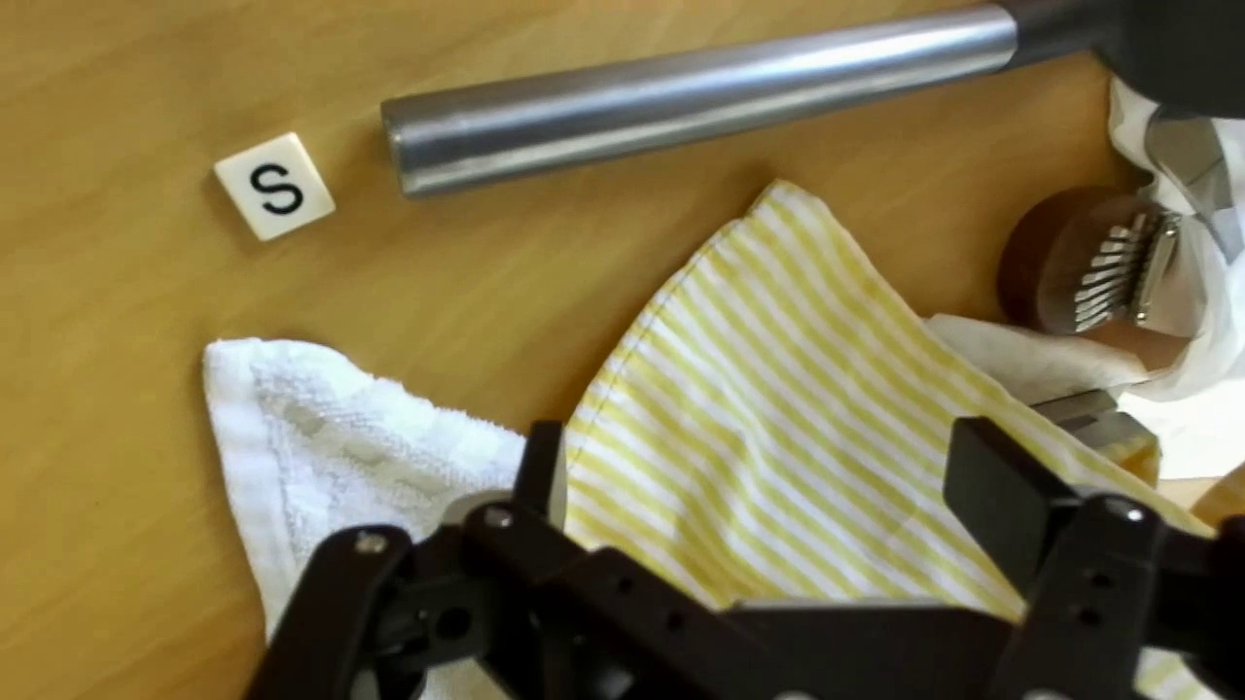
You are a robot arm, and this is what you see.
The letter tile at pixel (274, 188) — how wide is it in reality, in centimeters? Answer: 1.9
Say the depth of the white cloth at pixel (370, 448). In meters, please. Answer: 0.182
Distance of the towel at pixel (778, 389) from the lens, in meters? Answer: 0.222
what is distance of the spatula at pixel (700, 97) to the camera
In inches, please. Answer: 6.4
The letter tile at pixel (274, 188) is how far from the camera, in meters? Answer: 0.159
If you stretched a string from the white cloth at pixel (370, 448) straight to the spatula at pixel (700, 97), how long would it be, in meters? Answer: 0.118
